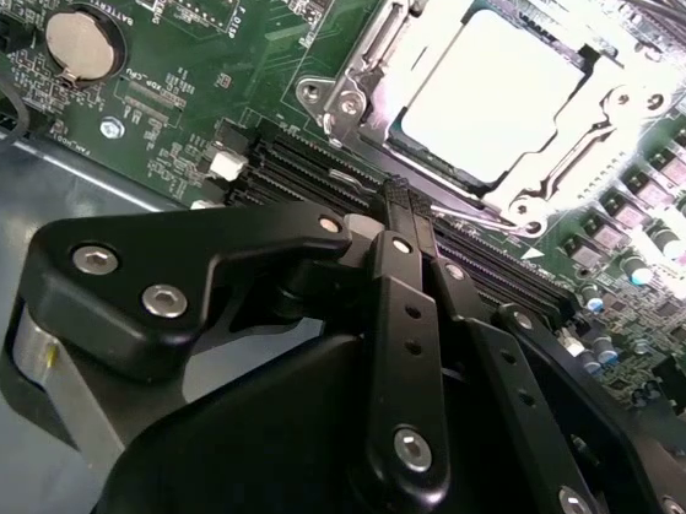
> Camera-to-cpu at (491, 95) range, in cm?
14.3
> Which would the camera see as farther away: the spot at pixel (528, 152) or the spot at pixel (42, 249)?
spot at pixel (528, 152)
> Quick check: how far is the cpu at (491, 95) from the spot at pixel (42, 249), in cm?
12.3
> camera to the spot at pixel (166, 325) distance pls
Measure in cm.
6.9
> Give the depth of the spot at pixel (247, 72) relative to the camera. Measure in cm.
15.3
